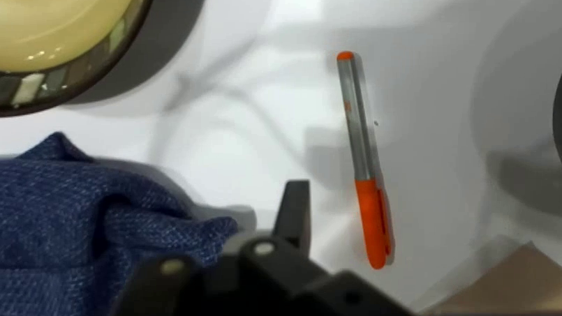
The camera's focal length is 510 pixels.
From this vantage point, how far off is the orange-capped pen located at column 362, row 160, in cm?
Approx. 31.2 cm.
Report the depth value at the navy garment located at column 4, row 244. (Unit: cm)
Approx. 32.8 cm.
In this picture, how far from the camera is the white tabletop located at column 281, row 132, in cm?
Approx. 32.1 cm.
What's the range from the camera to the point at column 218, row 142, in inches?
Approx. 13.0 in.
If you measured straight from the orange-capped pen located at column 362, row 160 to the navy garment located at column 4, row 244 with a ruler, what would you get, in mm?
Approx. 217 mm.
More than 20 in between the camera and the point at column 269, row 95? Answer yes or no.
No.
